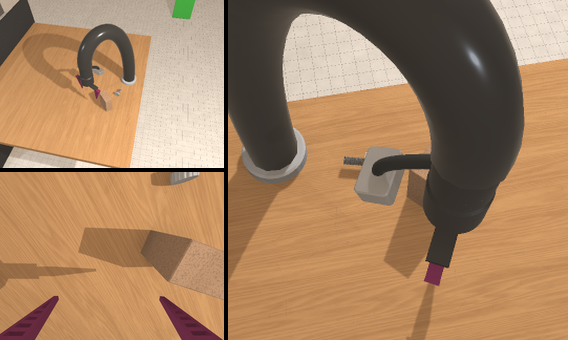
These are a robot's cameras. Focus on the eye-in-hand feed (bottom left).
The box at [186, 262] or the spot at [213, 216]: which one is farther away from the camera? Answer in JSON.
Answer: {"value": "spot at [213, 216]"}
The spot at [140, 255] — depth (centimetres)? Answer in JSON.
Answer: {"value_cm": 17.7}
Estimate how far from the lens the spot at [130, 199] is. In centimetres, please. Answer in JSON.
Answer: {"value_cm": 15.3}
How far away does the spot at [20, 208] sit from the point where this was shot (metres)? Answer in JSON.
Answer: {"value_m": 0.154}
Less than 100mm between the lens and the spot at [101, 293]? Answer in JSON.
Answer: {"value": false}
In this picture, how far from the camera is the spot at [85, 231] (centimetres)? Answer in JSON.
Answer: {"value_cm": 16.5}
